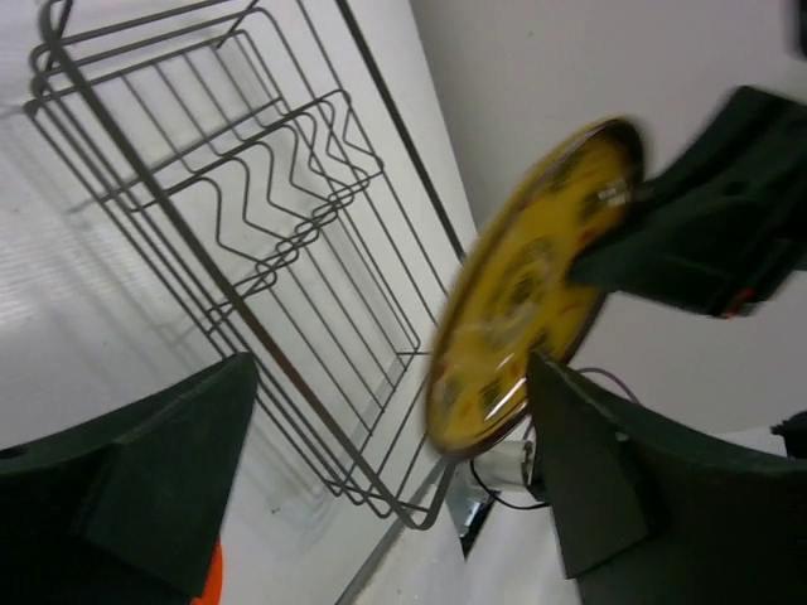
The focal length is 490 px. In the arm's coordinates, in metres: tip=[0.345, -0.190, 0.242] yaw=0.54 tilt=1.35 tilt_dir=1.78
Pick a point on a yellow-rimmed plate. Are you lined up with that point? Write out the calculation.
Yellow-rimmed plate: at (513, 303)
Spot straight below the gripper: (58, 402)
Offset right in the image ≈ 0.071 m
Offset up in the image ≈ 0.032 m
Image right, in the arm's axes = (cos(yaw), sin(yaw)) = (cos(0.54), sin(0.54)) = (0.858, 0.514)
Image up, in the arm's axes = (-sin(yaw), cos(yaw)) = (-0.514, 0.858)
Move = offset right × image right + offset up × image up = 0.071 × (0.858, 0.514) + 0.032 × (-0.514, 0.858) = (0.044, 0.064) m
Target = tip + move = (0.345, -0.190) + (0.044, 0.064) = (0.389, -0.126) m
Length of the move = √(0.044² + 0.064²) = 0.078 m
Lined up (within 0.02 m)? 0.078 ≥ 0.02, so no
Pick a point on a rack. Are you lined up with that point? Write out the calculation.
Rack: at (206, 125)
Spot straight below the gripper: (58, 402)
Offset right in the image ≈ 0.063 m
Offset up in the image ≈ 0.223 m
Image right, in the arm's axes = (cos(yaw), sin(yaw)) = (cos(0.54), sin(0.54)) = (0.858, 0.514)
Image up, in the arm's axes = (-sin(yaw), cos(yaw)) = (-0.514, 0.858)
Move = offset right × image right + offset up × image up = 0.063 × (0.858, 0.514) + 0.223 × (-0.514, 0.858) = (-0.061, 0.224) m
Target = tip + move = (0.345, -0.190) + (-0.061, 0.224) = (0.284, 0.034) m
Length of the move = √((-0.061)² + 0.224²) = 0.232 m
Lined up (within 0.02 m)? 0.232 ≥ 0.02, so no
